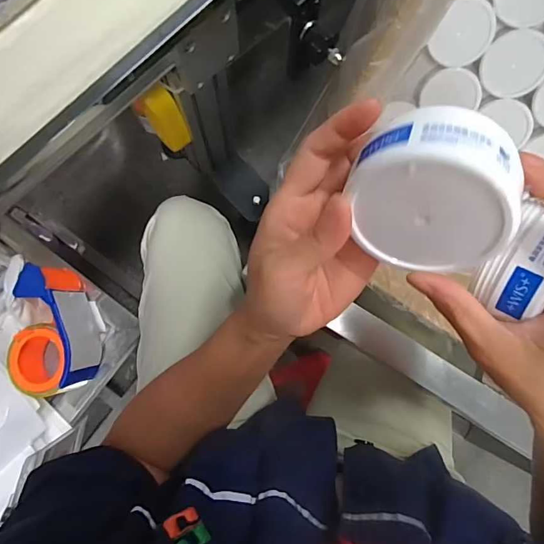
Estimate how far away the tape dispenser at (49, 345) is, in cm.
52.2
